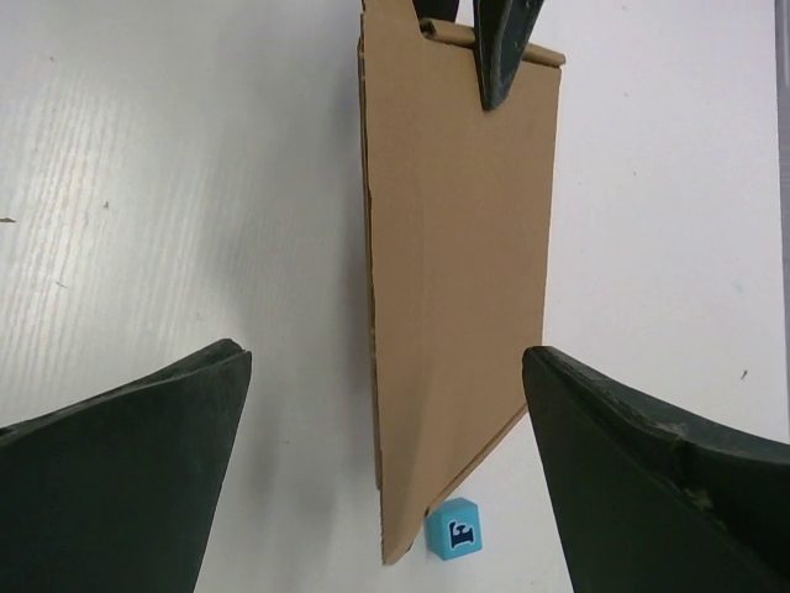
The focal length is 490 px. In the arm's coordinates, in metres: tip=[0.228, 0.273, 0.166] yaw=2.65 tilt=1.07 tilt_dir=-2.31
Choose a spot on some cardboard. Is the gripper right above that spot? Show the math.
Cardboard: at (457, 173)
Going straight down, the gripper lands at: (279, 359)
Error right in the picture ≈ 0.037 m
Error up in the picture ≈ 0.069 m
Picture right, in the arm's axes = (cos(yaw), sin(yaw)) = (cos(2.65), sin(2.65)) = (-0.882, 0.472)
Picture up, in the arm's axes = (-sin(yaw), cos(yaw)) = (-0.472, -0.882)
Move = error right · picture right + error up · picture up = 0.037 · (-0.882, 0.472) + 0.069 · (-0.472, -0.882) = (-0.065, -0.043) m
New position = tip + move = (0.228, 0.273) + (-0.065, -0.043) = (0.163, 0.230) m
Length of the move = √((-0.065)² + (-0.043)²) = 0.078 m
Lined up (within 0.02 m)? 0.078 ≥ 0.02, so no
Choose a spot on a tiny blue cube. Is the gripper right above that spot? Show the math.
Tiny blue cube: at (453, 524)
Going straight down, the gripper lands at: (279, 359)
Error right in the picture ≈ 0.109 m
Error up in the picture ≈ -0.102 m
Picture right, in the arm's axes = (cos(yaw), sin(yaw)) = (cos(2.65), sin(2.65)) = (-0.882, 0.472)
Picture up, in the arm's axes = (-sin(yaw), cos(yaw)) = (-0.472, -0.882)
Move = error right · picture right + error up · picture up = 0.109 · (-0.882, 0.472) + (-0.102) · (-0.472, -0.882) = (-0.048, 0.141) m
New position = tip + move = (0.228, 0.273) + (-0.048, 0.141) = (0.180, 0.414) m
Length of the move = √((-0.048)² + 0.141²) = 0.149 m
Lined up (within 0.02 m)? 0.149 ≥ 0.02, so no
